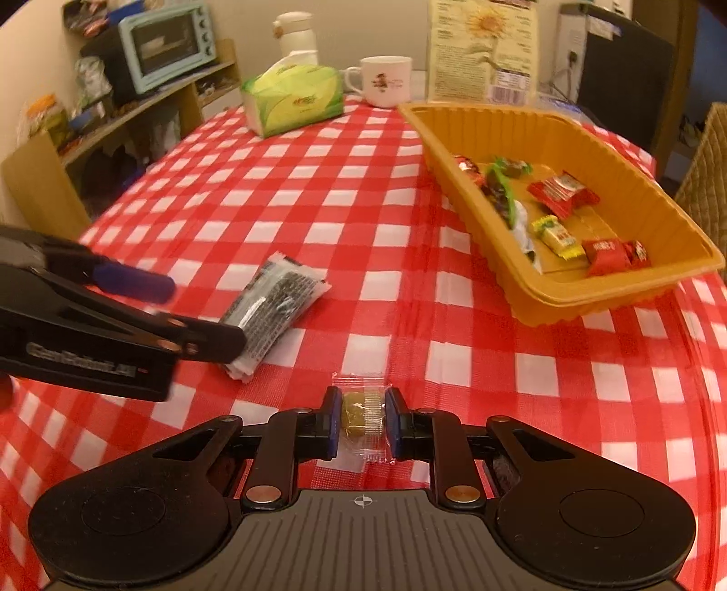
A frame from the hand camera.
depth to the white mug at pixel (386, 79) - 0.437 meters
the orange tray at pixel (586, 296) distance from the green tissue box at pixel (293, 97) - 0.449 meters
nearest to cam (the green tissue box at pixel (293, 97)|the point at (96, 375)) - the point at (96, 375)
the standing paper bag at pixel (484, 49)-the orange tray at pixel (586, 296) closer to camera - the orange tray
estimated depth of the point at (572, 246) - 0.235 meters
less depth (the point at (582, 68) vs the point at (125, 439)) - the point at (125, 439)
